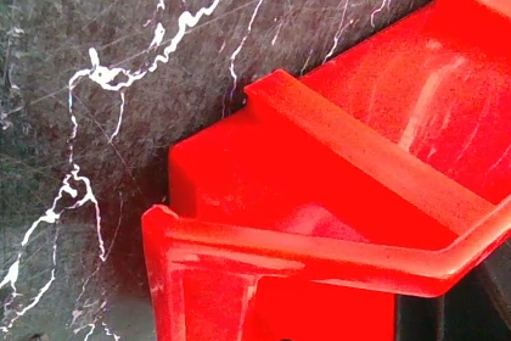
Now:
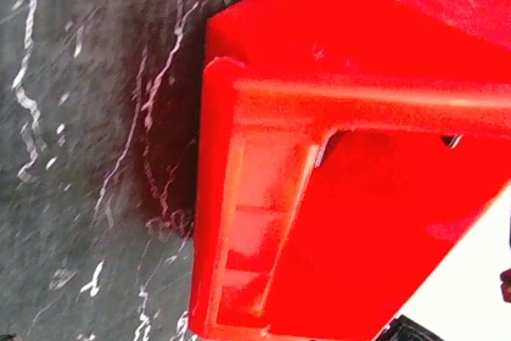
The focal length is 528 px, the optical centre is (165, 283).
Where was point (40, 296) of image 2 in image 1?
hidden
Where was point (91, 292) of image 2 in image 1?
hidden
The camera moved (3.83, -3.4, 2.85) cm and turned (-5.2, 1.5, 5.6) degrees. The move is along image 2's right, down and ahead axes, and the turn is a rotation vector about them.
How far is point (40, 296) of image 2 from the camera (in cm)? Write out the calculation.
In image 1: hidden, so can't triangulate
Depth by eye ≈ 16.4 cm
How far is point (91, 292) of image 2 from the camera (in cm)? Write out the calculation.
In image 1: hidden, so can't triangulate
Depth by eye ≈ 18.7 cm
